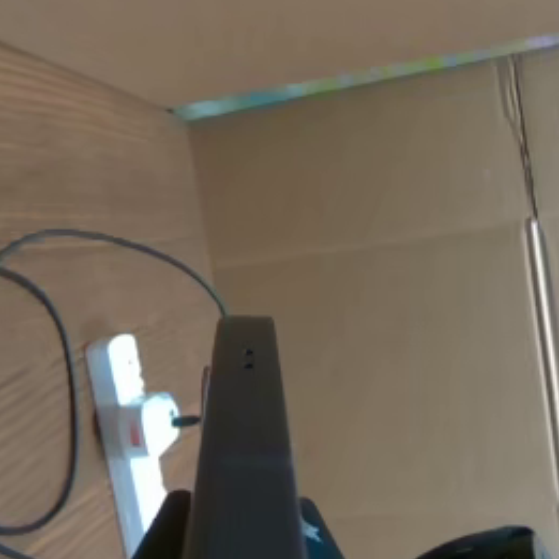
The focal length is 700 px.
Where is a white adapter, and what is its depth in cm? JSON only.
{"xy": [138, 416], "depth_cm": 59.8}
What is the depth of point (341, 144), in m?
0.94
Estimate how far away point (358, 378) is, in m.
0.97
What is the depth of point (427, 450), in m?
0.95
